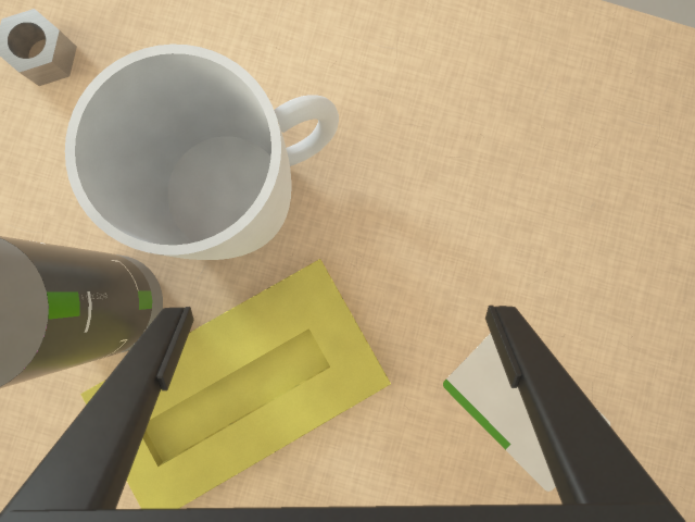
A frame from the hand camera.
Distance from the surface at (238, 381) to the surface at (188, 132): 13.9 cm
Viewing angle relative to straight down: 4 deg
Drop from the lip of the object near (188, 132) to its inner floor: 8.1 cm
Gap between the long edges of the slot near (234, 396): 2.4 cm
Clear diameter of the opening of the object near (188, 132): 7.5 cm
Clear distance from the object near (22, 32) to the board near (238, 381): 16.6 cm
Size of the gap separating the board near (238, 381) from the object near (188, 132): 2.2 cm
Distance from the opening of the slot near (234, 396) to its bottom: 0.7 cm
